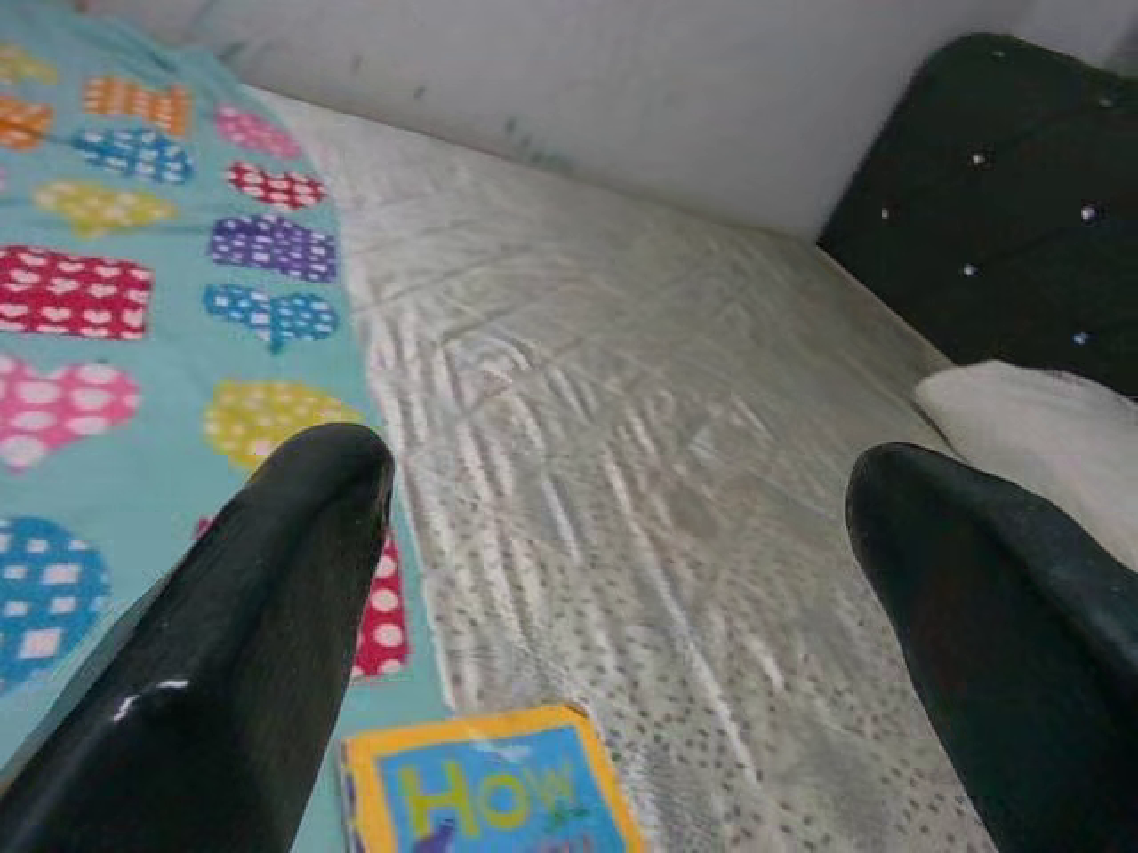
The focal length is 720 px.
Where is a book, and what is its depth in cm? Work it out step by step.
Position in the image: (516, 781)
Opposite edges: (342, 779), (616, 779)
Span in the image = 616 - 342 = 274 px
Physical span ~ 16.9 cm
Depth = focal length * physical span / span in the image = 720 * 16.9 / 274 = 44.4 cm
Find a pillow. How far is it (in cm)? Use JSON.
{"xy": [1057, 434], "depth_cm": 102.9}
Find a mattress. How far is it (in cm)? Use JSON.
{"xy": [633, 395], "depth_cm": 87.3}
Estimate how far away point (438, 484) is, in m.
0.618
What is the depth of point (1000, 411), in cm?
109.4
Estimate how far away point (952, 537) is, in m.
0.080
